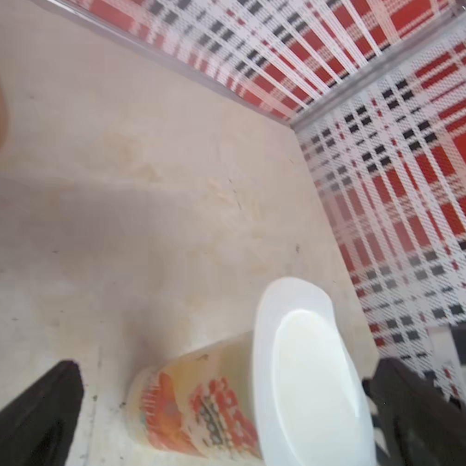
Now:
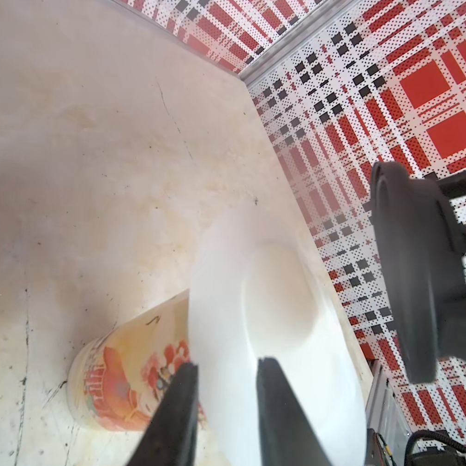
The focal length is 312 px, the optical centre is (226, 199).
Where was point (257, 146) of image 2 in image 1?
[302, 193]
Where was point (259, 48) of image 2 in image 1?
[310, 99]
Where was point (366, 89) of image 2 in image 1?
[416, 144]
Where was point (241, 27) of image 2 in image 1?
[294, 82]
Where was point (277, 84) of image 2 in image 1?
[326, 132]
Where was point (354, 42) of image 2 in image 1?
[405, 98]
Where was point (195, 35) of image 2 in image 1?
[251, 90]
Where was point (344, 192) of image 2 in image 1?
[390, 243]
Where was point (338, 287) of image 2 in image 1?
[380, 342]
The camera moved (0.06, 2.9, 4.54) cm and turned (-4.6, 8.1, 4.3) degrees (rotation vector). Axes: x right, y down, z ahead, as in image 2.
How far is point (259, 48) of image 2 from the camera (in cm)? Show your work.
Match in image 1: (310, 99)
Lens distortion: small, but non-square pixels can throw off triangulation
Depth: about 80.2 cm
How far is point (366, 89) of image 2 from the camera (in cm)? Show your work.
Match in image 1: (416, 144)
Lens distortion: small, but non-square pixels can throw off triangulation
Depth: about 72.6 cm
